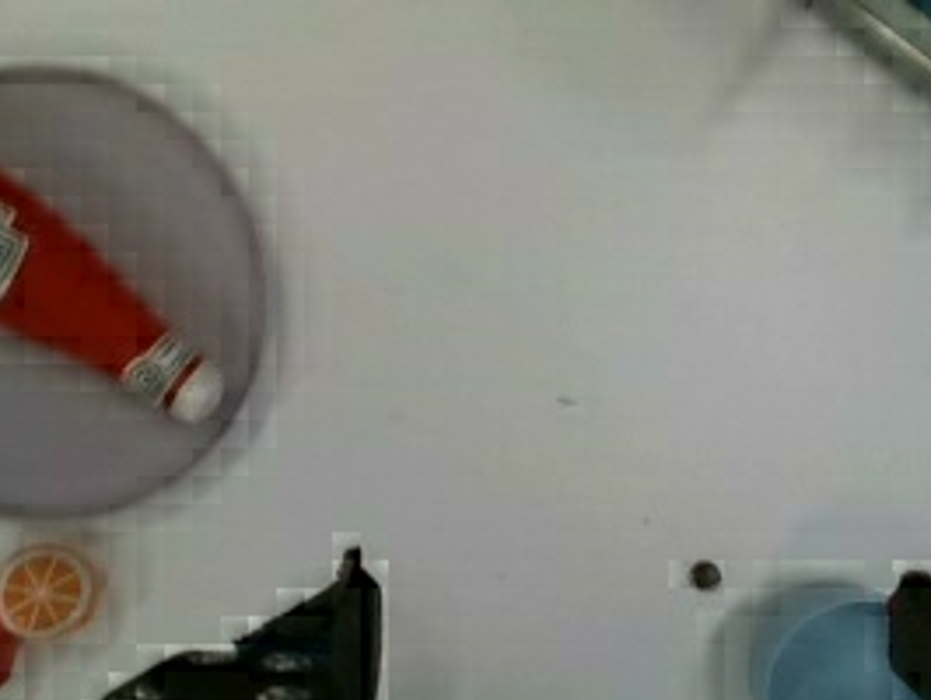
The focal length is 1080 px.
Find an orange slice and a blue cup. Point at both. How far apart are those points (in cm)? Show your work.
Orange slice: pixel (47, 589), depth ≈ 54.9 cm
Blue cup: pixel (838, 698), depth ≈ 59.0 cm
Offset across the image ≈ 42.2 cm
Depth offset = 59.0 - 54.9 = 4.1 cm
Straight-line distance = √(offset across the image² + depth offset²) = √(42.2² + 4.1²) = 42.4 cm
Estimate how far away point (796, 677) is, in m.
0.59
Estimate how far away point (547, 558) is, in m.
0.61
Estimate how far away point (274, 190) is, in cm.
60.8
